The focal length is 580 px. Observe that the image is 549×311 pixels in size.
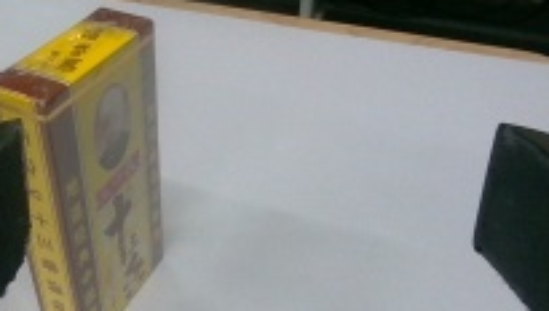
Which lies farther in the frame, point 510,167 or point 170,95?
point 170,95

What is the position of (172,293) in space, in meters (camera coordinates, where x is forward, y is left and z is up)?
(0.255, 0.045, -0.060)

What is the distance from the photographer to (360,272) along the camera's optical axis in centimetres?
27.5

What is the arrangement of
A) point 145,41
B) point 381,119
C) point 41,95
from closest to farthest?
point 41,95 < point 145,41 < point 381,119

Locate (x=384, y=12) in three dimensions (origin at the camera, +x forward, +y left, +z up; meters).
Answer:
(1.891, -0.341, 0.457)

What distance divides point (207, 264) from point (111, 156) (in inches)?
3.63

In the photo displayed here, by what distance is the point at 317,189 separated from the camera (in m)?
0.32

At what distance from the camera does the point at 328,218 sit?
30.0 cm

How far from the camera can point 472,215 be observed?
31.0 cm

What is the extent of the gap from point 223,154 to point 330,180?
62mm

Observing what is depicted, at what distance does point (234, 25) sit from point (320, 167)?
185 mm

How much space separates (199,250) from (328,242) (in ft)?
0.20

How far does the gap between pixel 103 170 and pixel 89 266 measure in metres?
0.04

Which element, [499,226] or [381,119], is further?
[381,119]

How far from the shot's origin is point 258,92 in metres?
0.39

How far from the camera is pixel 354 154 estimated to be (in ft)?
1.13

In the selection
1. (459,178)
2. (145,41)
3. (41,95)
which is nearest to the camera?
(41,95)

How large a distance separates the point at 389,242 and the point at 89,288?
14.6 centimetres

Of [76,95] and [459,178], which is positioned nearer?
[76,95]

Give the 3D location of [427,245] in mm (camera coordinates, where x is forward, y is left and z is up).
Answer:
(292, -71, -42)

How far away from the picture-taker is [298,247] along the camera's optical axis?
11.16 inches

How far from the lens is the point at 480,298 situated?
26.9 cm

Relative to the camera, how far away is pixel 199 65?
0.41 meters
